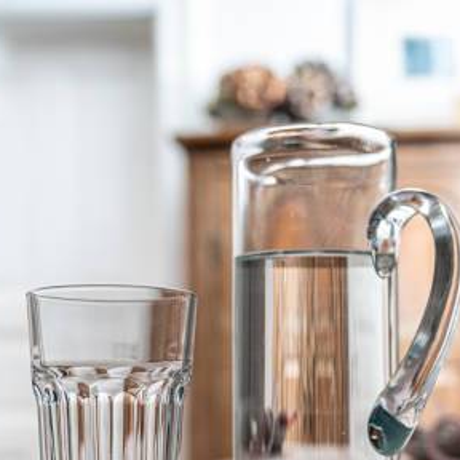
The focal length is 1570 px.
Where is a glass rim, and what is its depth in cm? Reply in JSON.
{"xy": [111, 288], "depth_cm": 80.4}
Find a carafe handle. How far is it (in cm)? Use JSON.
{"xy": [432, 323], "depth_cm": 83.8}
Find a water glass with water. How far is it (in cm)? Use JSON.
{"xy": [111, 417], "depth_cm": 81.5}
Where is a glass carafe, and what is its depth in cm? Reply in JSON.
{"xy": [329, 333], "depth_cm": 87.9}
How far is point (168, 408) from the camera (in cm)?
83.4
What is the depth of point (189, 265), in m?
3.510
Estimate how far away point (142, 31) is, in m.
3.794
